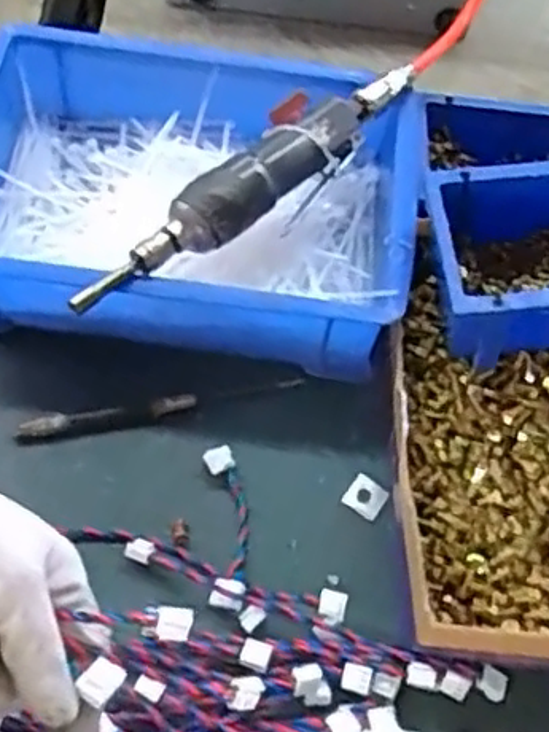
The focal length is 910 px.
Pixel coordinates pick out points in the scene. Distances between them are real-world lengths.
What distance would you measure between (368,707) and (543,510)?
141 mm

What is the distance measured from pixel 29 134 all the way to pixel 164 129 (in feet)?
0.33

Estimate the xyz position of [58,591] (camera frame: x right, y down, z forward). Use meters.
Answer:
(-0.090, 0.092, 0.386)

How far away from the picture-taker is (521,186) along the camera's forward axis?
541mm

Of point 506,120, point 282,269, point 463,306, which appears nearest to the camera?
point 463,306

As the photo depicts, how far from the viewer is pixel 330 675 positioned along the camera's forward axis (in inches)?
19.39

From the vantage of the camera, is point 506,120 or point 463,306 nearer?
point 463,306

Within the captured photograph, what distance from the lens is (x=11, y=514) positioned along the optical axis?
37.9cm

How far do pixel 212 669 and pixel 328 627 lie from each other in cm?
6.5

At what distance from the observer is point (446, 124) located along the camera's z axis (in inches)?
25.68

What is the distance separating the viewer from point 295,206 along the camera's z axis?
0.58 meters

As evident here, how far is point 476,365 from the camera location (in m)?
0.55

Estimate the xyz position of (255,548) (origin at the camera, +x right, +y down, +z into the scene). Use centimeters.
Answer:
(-1.1, 10.3, 53.3)

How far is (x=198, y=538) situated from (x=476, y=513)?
157 mm

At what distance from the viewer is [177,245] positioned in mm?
532

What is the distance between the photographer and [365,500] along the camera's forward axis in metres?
0.56

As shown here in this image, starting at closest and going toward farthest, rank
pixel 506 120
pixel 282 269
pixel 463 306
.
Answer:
pixel 463 306
pixel 282 269
pixel 506 120

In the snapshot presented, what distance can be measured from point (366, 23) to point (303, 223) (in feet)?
0.99

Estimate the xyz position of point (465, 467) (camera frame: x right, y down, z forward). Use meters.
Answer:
(0.107, 0.055, 0.522)

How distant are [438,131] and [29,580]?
434 millimetres

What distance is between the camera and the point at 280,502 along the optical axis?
1.806 feet

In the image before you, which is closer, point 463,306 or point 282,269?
point 463,306
